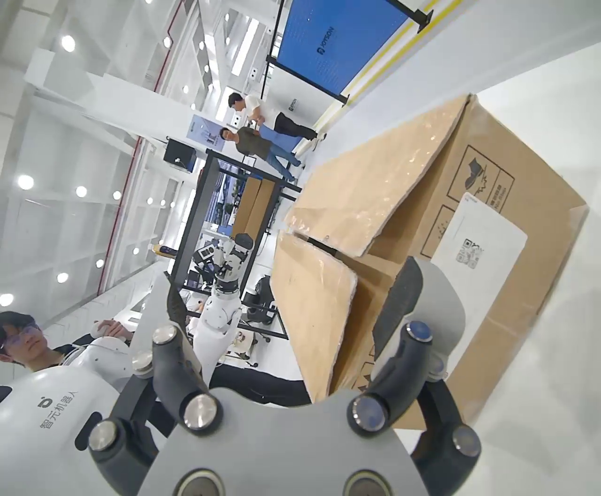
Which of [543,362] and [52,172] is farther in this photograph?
[52,172]

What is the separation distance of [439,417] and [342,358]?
11.3 centimetres

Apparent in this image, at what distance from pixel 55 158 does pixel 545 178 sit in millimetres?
5264

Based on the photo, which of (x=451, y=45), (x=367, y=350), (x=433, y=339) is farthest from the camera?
(x=451, y=45)

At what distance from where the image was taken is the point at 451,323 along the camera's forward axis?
3.03 inches

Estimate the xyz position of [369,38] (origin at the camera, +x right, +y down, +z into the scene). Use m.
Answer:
(0.679, -1.950, 2.060)

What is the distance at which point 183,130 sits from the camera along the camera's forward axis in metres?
3.55

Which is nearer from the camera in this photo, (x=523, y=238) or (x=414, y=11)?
(x=523, y=238)

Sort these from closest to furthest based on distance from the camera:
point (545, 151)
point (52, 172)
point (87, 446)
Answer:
point (545, 151) < point (87, 446) < point (52, 172)

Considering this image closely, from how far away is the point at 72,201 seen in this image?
3.75 metres

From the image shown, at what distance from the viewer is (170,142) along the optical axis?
357.5 centimetres

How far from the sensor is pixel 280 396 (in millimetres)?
1089

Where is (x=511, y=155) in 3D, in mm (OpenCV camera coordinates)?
(149, -61, 150)

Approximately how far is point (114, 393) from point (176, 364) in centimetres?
53.0

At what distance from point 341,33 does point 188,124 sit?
2592 mm

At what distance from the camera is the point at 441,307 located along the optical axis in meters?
0.08

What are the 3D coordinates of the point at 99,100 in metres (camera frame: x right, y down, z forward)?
(-3.067, -2.208, 3.270)

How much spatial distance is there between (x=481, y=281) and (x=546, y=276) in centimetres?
7.9

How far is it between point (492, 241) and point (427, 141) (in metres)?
0.09

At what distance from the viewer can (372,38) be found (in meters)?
2.05

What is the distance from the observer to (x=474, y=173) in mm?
147

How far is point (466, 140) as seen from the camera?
0.460ft

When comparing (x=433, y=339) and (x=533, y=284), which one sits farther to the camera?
(x=533, y=284)
